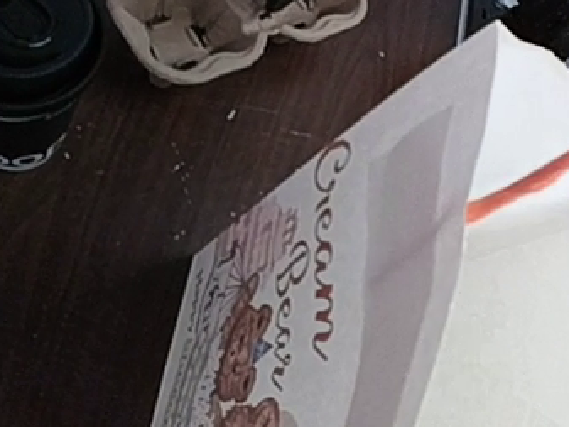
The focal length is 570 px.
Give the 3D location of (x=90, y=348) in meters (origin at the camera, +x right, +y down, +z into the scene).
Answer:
(-0.117, 0.081, 0.322)

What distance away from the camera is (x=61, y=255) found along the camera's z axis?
33.1 cm

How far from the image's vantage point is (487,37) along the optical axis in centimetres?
13.9

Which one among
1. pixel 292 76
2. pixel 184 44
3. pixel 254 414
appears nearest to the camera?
pixel 254 414

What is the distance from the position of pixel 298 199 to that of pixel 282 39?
0.879ft

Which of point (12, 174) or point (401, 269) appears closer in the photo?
point (401, 269)

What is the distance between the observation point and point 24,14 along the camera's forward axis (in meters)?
0.24

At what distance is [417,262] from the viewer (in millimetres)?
124

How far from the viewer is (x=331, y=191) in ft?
0.62

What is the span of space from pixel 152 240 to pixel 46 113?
128mm

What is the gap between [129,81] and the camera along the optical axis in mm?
387

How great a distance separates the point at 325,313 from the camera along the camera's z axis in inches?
6.25

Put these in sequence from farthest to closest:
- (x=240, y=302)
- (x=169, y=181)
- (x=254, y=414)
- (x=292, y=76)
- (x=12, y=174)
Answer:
(x=292, y=76) → (x=169, y=181) → (x=12, y=174) → (x=240, y=302) → (x=254, y=414)

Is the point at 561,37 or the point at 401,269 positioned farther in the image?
the point at 561,37

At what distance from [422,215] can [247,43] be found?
0.30 m

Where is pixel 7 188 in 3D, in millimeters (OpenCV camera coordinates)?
(-174, -17, 329)

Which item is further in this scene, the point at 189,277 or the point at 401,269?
the point at 189,277

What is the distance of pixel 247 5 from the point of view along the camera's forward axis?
1.303ft

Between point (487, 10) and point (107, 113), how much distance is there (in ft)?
1.44

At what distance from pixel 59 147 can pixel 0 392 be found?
15.9cm

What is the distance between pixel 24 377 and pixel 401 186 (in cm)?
26.0

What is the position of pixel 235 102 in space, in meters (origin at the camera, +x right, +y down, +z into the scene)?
(-0.037, -0.083, 0.418)

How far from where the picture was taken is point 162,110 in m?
0.39
